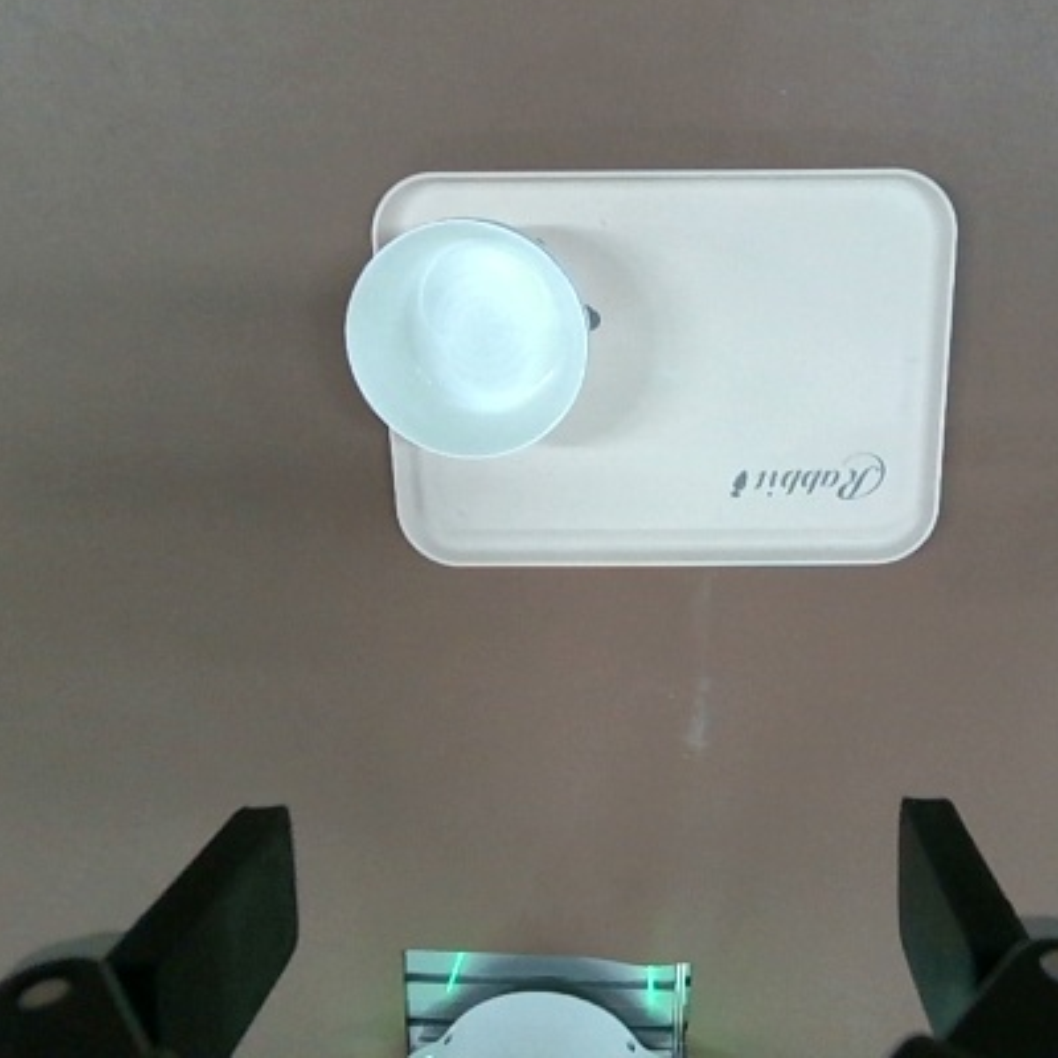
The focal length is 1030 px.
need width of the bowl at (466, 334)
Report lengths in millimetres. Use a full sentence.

The bowl at (466, 334) is roughly 120 mm across.

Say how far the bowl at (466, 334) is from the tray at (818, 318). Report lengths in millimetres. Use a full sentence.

The real-world distance between the bowl at (466, 334) and the tray at (818, 318) is approximately 189 mm.

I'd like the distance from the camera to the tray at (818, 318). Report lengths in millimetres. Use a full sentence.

The distance between the camera and the tray at (818, 318) comes out to 557 mm.

